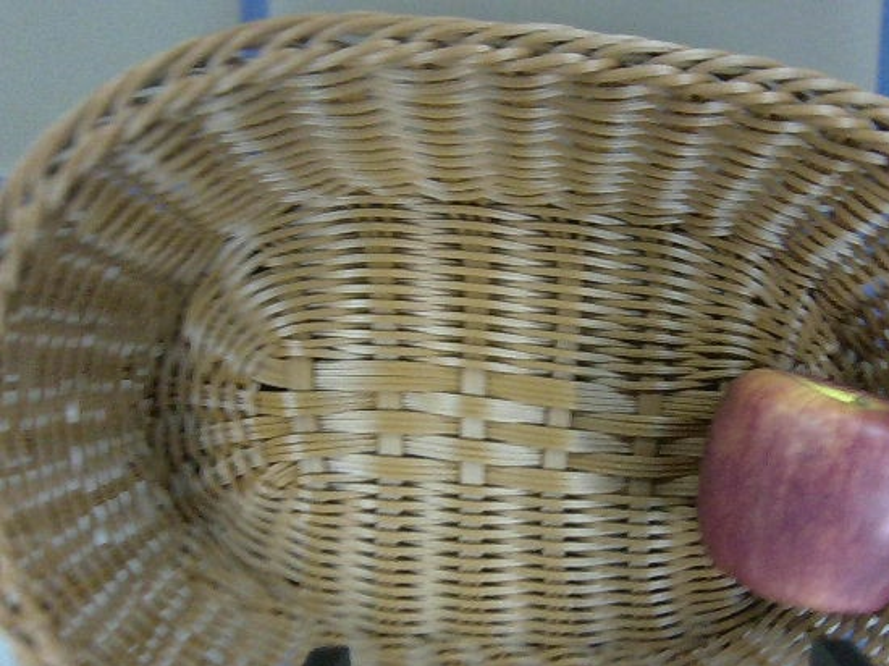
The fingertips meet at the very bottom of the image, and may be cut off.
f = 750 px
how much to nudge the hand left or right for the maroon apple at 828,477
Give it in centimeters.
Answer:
right: 7.7 centimeters
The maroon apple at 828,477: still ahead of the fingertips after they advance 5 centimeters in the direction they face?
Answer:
yes
